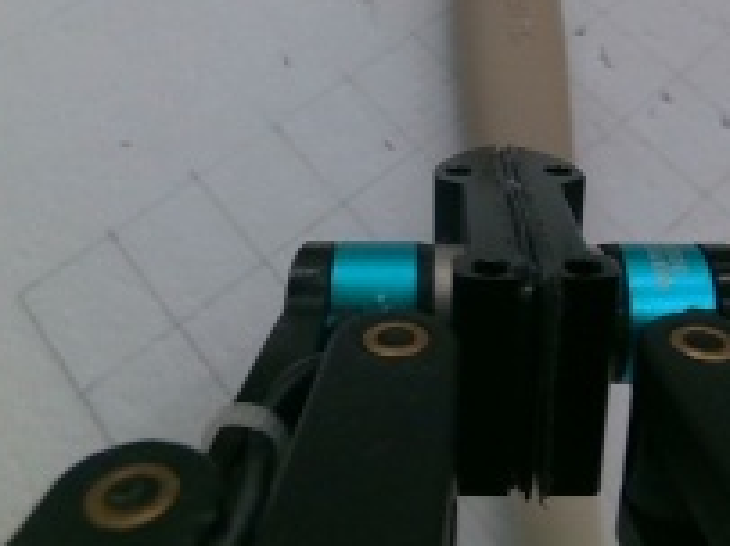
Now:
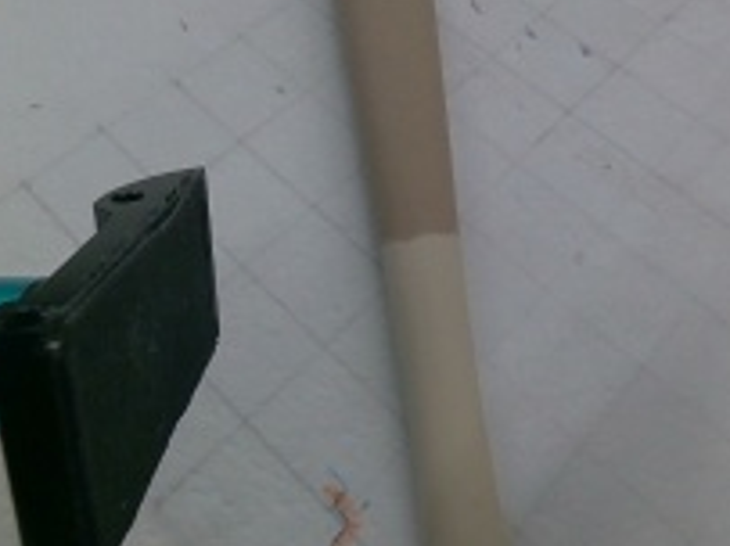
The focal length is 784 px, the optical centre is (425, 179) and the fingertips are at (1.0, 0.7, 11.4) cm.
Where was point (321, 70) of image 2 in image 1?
[434, 124]
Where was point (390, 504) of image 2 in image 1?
out of view
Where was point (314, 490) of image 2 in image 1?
out of view
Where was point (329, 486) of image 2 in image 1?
out of view
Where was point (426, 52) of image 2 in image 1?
[553, 115]
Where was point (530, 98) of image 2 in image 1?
[663, 175]
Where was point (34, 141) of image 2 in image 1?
[123, 186]
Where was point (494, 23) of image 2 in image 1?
[626, 81]
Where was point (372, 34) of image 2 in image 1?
[494, 91]
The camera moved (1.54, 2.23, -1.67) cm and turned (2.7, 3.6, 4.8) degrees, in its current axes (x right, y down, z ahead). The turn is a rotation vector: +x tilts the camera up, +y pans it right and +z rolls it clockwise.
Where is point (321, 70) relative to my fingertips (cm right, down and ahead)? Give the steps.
Same point in image 1: (434, 124)
Lens distortion: small
Without the rotation = (434, 124) rotated by (-2.7, -3.6, -4.8) degrees = (382, 162)
Shift in y = 162 - 70 = 92 px
Pixels from centre = 162 - 179 = -17 px
Depth = (focal length × move down - pixels from centre × move ahead) / shift = (784 × 2.23 - (-17) × (-1.67)) / 92 = (1748.32 - 28.39) / 92 = 1719.93 / 92 = 18.7 cm
Right of the camera = (x - centre x) × depth / focal length = (321 - 425) × 18.7 / 784 = -2.5 cm
Down from the camera = (y - centre y) × depth / focal length = (70 - 179) × 18.7 / 784 = -2.6 cm
From the fingertips = (right, down, depth) - fingertips = (-2.5, -2.6, 18.7) - (1.0, 0.7, 11.4) = (-3.5, -3.3, 7.3) cm
Would the fingertips close on that exact spot? no
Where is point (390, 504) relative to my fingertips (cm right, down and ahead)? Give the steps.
Same point in image 1: out of view, so can't triangulate
Depth by eye ≈ 13.6 cm
Right of the camera = (x - centre x) × depth / focal length = (390 - 425) × 13.6 / 784 = -0.6 cm
Down from the camera = (y - centre y) × depth / focal length = (504 - 179) × 13.6 / 784 = 5.6 cm
From the fingertips = (right, down, depth) - fingertips = (-0.6, 5.6, 13.6) - (1.0, 0.7, 11.4) = (-1.6, 4.9, 2.2) cm
Would the fingertips close on that exact spot? no
